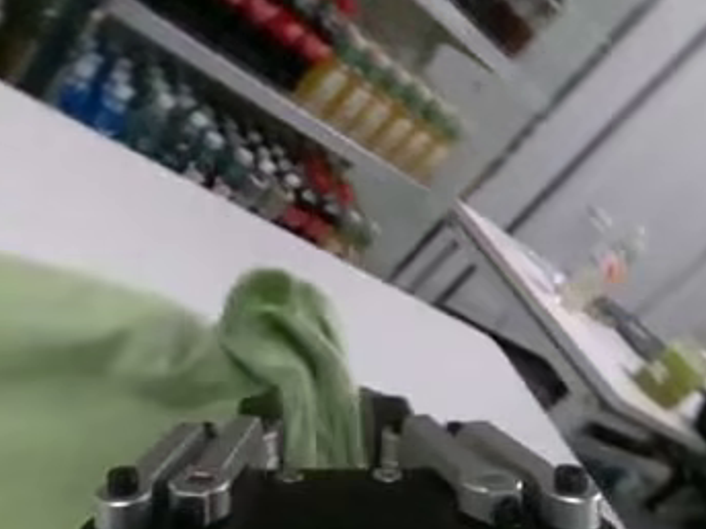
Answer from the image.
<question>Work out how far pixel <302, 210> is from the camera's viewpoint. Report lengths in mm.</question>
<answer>1583 millimetres</answer>
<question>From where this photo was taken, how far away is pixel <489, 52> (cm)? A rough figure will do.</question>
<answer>158 centimetres</answer>
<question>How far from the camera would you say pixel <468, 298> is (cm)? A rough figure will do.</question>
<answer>312 centimetres</answer>
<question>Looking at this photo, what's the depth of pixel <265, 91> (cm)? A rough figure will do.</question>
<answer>134 centimetres</answer>
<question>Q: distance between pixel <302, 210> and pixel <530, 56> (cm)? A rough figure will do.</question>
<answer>66 centimetres</answer>
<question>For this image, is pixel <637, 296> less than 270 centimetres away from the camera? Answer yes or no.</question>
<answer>no</answer>
